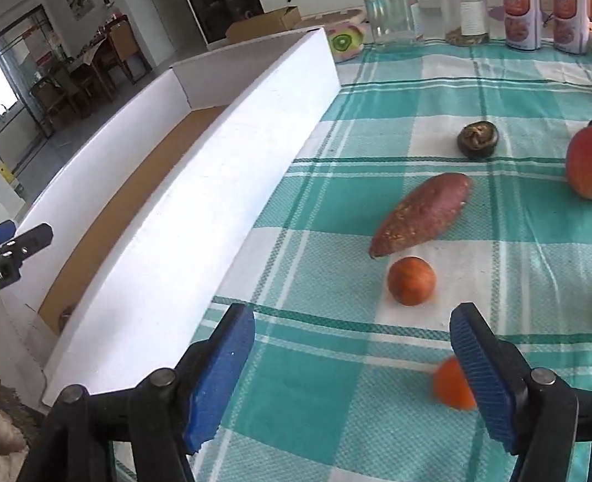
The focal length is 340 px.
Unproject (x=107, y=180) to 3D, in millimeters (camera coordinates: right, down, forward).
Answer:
(-293, -86, 459)

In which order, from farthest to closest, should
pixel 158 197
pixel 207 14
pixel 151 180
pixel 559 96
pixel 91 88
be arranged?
pixel 91 88 → pixel 207 14 → pixel 151 180 → pixel 559 96 → pixel 158 197

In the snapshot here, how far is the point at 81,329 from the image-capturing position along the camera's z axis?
0.176 meters

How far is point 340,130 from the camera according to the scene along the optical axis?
14.95 inches

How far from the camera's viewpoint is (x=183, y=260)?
0.826ft

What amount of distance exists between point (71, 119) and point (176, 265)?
199.65 inches

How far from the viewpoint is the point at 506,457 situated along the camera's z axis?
0.132m

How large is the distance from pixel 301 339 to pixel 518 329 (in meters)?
0.147

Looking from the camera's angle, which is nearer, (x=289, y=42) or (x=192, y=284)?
(x=192, y=284)

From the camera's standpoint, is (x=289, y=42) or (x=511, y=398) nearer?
(x=511, y=398)

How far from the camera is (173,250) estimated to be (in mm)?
241

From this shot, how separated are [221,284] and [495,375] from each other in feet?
0.824

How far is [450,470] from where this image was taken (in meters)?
0.142

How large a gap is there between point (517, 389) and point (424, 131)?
319mm

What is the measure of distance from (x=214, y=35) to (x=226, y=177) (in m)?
3.500

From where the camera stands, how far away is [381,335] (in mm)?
212

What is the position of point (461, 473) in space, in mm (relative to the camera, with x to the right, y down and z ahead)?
(83, 130, 138)

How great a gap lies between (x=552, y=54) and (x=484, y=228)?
0.389 m

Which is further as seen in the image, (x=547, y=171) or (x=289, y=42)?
(x=289, y=42)

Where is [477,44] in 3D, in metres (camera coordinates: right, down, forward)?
(0.283, -0.318, 0.425)

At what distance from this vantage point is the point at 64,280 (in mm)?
388

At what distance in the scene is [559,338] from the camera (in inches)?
6.24

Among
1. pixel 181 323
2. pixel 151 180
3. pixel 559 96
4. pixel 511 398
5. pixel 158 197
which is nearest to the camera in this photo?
pixel 511 398
